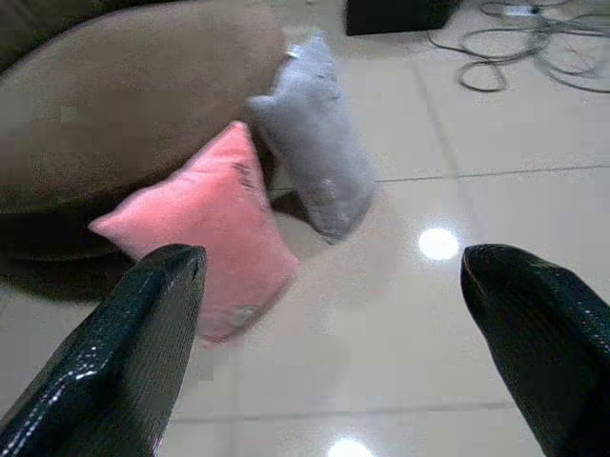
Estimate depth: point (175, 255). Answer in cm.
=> 8.8 centimetres
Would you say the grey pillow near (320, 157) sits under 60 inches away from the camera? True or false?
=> True
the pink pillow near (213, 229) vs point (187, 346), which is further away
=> The pink pillow near (213, 229)
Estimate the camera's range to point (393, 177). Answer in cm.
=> 105.4 centimetres
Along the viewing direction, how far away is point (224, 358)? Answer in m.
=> 0.795 metres
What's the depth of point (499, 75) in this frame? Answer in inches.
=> 51.0 inches
